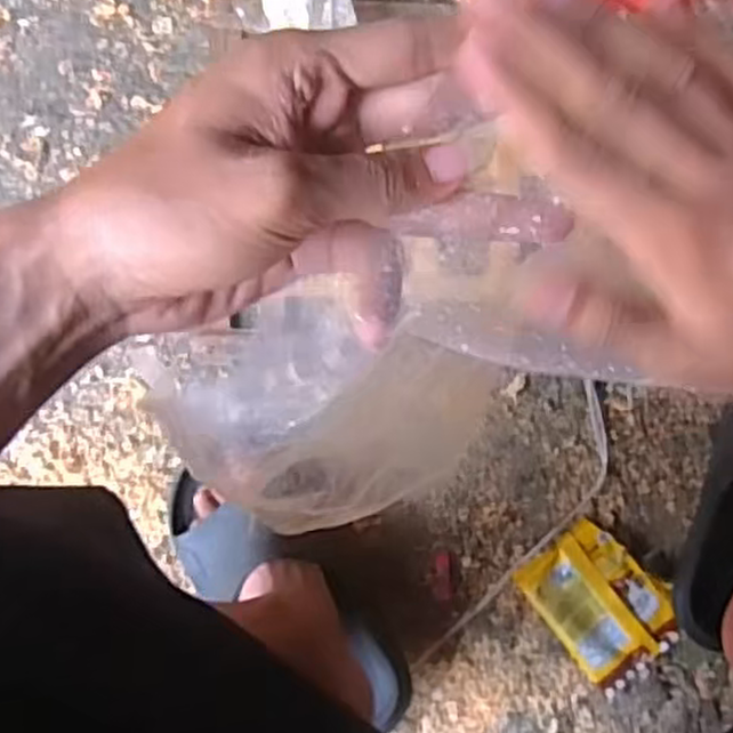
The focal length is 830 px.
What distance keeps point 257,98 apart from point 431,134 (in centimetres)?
5.7

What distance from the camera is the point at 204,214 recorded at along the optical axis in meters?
0.247

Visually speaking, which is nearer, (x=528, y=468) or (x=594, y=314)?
(x=594, y=314)

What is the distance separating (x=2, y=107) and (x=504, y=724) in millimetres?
723

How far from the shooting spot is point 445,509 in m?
0.765

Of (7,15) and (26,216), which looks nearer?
(26,216)

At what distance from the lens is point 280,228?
0.816 feet

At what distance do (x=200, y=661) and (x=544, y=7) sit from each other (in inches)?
13.76

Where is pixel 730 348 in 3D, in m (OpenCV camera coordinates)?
(0.121, -0.006, 0.263)

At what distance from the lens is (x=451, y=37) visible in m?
0.260

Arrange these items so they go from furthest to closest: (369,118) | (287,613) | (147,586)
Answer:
(287,613)
(147,586)
(369,118)

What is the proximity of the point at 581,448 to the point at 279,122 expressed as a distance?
0.564 metres

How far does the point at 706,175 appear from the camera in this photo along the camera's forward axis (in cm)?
25.4

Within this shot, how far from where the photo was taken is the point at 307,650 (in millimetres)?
601

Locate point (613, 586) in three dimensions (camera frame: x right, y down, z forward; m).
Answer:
(0.228, 0.201, 0.746)

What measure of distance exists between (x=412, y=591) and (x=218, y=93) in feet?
1.952

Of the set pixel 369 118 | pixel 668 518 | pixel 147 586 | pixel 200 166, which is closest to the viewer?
pixel 200 166

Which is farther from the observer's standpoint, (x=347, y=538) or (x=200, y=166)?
(x=347, y=538)

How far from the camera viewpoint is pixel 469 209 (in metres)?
0.269

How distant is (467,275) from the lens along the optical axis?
0.868 ft

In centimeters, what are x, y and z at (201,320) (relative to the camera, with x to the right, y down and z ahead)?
(-5.4, -1.6, 29.1)

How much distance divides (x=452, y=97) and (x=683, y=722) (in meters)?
0.694

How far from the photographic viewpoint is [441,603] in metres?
0.765
